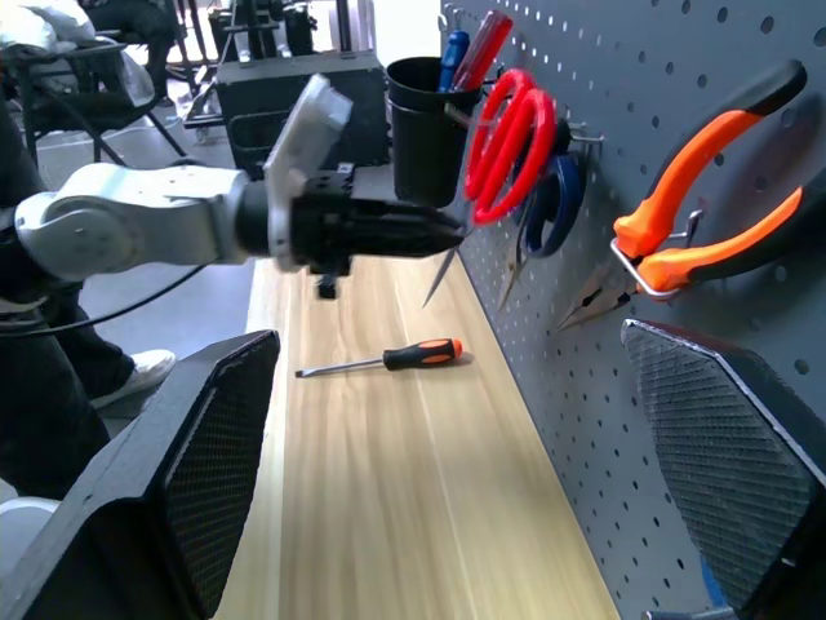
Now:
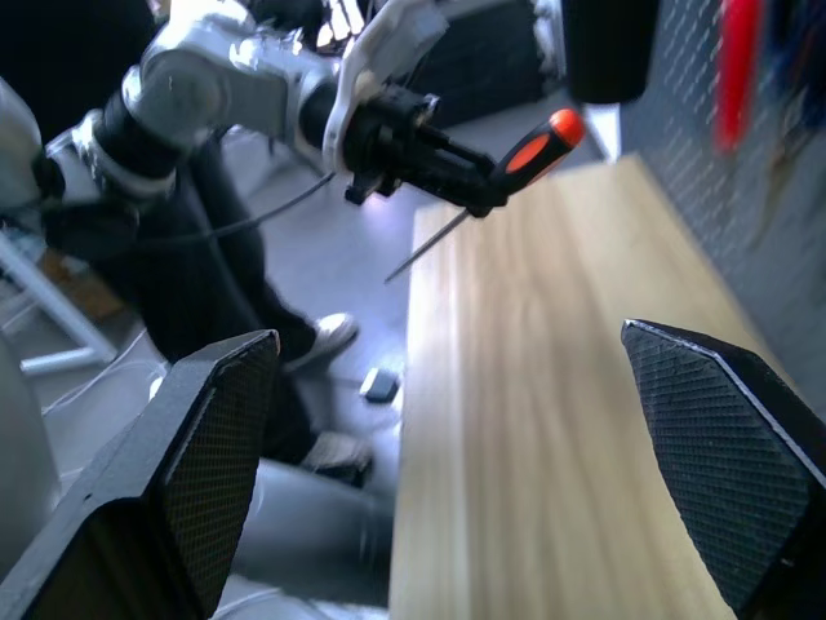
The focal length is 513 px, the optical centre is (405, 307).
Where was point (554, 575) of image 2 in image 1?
[351, 594]
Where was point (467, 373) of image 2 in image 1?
[292, 419]
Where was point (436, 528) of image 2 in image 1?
[251, 560]
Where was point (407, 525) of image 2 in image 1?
hidden
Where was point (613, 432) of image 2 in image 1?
[409, 472]
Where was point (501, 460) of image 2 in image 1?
[315, 497]
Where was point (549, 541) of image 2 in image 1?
[349, 565]
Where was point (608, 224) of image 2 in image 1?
[423, 295]
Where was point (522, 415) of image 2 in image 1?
[336, 457]
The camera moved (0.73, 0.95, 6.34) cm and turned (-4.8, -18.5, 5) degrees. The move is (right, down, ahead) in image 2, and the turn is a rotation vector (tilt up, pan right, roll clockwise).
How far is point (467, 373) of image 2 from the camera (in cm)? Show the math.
Match in image 1: (292, 419)
Lens distortion: small
Without the rotation = (292, 419) rotated by (4.8, 18.5, -5) degrees = (468, 375)
Parallax in y = 375 − 373 = 2 px, too small to triangulate
Depth ≈ 44.1 cm
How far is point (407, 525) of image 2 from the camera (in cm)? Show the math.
Match in image 1: hidden, so can't triangulate
Depth ≈ 35.5 cm
